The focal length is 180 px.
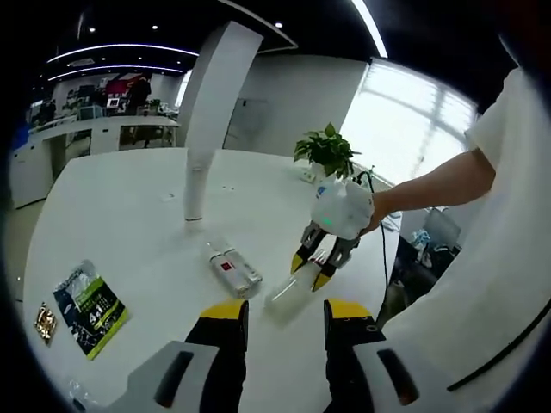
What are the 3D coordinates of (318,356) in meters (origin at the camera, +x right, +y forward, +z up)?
(0.054, 0.220, -0.215)

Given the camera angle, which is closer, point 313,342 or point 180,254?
point 313,342

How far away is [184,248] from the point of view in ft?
1.053

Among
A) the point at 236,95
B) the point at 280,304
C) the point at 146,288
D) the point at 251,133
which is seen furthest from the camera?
the point at 251,133

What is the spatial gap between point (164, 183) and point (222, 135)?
2515 mm

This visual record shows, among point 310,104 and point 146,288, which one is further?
point 310,104

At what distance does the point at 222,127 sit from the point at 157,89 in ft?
13.512

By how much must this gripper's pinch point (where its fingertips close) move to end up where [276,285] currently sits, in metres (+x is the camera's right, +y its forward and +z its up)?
(-0.011, 0.206, -0.076)

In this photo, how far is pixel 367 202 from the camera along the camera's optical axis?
20.3cm

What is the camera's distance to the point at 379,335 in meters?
0.064

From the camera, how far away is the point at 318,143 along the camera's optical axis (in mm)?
918

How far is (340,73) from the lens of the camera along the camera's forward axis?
6.546 feet

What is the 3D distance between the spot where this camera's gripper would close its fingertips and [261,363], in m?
0.164

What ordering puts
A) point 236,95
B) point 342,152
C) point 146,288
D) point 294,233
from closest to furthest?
point 146,288, point 294,233, point 342,152, point 236,95

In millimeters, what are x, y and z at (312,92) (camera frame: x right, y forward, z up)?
(455, 2314, 1966)

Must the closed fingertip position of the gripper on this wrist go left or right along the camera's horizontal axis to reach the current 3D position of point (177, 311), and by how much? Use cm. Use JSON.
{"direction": "left", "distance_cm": 15.4}

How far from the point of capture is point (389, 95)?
172.3 centimetres

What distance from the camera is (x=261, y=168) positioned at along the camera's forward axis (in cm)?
99.8

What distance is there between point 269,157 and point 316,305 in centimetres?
119.9

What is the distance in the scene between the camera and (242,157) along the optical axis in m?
1.074

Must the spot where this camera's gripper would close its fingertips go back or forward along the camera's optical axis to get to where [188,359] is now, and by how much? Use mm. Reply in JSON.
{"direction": "back", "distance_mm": 79}

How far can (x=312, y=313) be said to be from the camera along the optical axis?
29.6cm

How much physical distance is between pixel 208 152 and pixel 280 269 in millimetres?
275

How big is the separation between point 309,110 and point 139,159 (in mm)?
2530

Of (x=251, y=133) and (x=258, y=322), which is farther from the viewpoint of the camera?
(x=251, y=133)

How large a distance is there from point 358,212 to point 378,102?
2.563 meters

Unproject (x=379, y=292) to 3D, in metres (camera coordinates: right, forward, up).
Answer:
(0.250, 0.401, -0.192)
